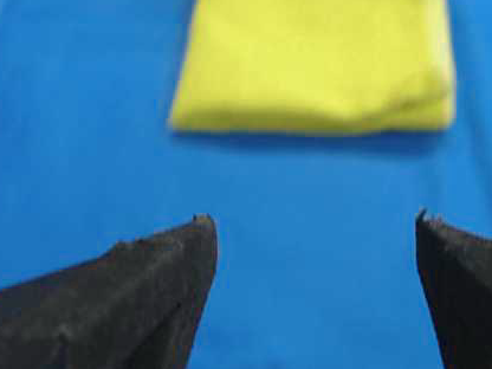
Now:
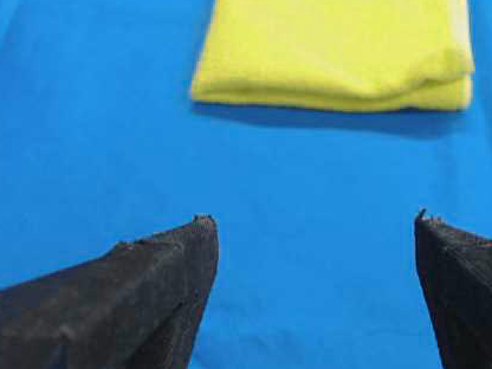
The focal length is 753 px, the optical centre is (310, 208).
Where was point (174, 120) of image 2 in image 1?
[155, 148]
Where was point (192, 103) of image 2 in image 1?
[172, 131]
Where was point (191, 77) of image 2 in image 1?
[170, 104]
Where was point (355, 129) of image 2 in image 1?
[337, 151]
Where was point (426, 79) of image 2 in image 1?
[407, 100]
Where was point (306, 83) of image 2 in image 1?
[287, 107]
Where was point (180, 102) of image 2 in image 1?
[160, 130]
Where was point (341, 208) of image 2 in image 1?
[326, 234]
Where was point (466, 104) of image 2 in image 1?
[448, 124]
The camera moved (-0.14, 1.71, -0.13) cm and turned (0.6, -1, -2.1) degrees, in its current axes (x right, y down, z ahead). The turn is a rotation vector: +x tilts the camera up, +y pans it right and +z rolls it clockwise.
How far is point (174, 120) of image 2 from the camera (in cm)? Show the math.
Same point in image 1: (155, 148)
Lens distortion: small
Without the rotation = (155, 148) rotated by (-0.6, 1, 2.1) degrees = (171, 151)
Shift in y = 151 - 120 = 31 px
Pixels from centre = 151 - 208 = -57 px
Depth = (focal length * move down - pixels from centre * move ahead) / shift = (753 * 1.71 - (-57) * (-0.13)) / 31 = (1287.63 - 7.41) / 31 = 1280.22 / 31 = 41.3 cm
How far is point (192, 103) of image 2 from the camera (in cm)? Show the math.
Same point in image 1: (172, 131)
Lens distortion: small
Without the rotation = (172, 131) rotated by (-0.6, 1, 2.1) degrees = (188, 134)
Shift in y = 134 - 103 = 31 px
Pixels from centre = 134 - 208 = -74 px
Depth = (focal length * move down - pixels from centre * move ahead) / shift = (753 * 1.71 - (-74) * (-0.13)) / 31 = (1287.63 - 9.62) / 31 = 1278.01 / 31 = 41.2 cm
